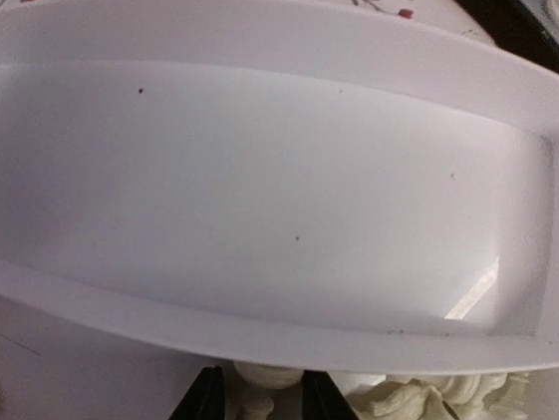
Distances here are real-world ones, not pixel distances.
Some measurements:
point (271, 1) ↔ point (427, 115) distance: 6 cm.
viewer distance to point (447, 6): 11 cm.
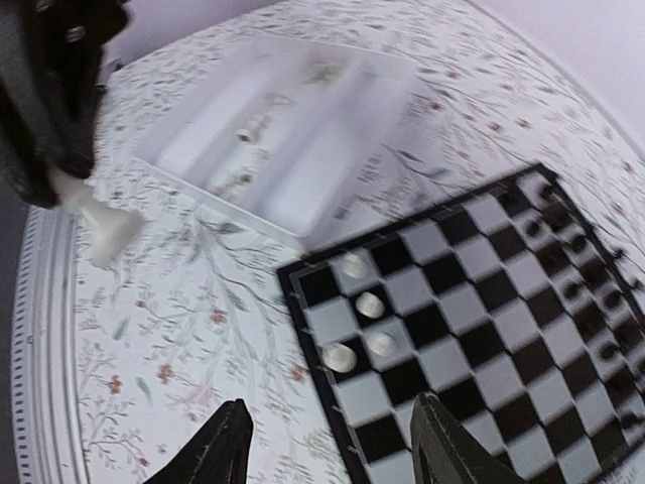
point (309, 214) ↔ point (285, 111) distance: 16 cm.
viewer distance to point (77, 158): 7 cm.
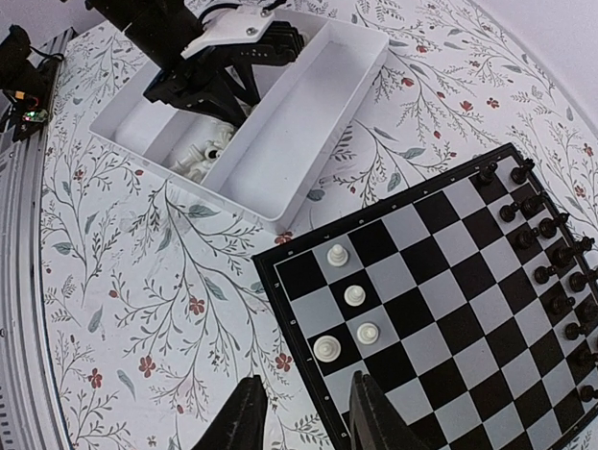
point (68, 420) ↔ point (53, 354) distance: 7 cm.
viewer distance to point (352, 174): 30 cm.
